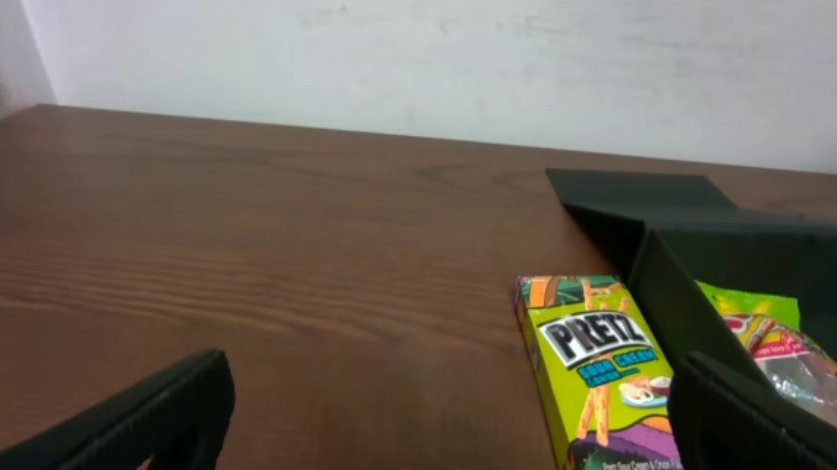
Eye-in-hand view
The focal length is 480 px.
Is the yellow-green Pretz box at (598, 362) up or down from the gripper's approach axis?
down
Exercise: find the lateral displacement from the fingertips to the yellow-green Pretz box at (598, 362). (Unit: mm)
88 millimeters to the right
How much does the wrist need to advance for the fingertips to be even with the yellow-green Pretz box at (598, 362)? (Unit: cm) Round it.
about 14 centimeters
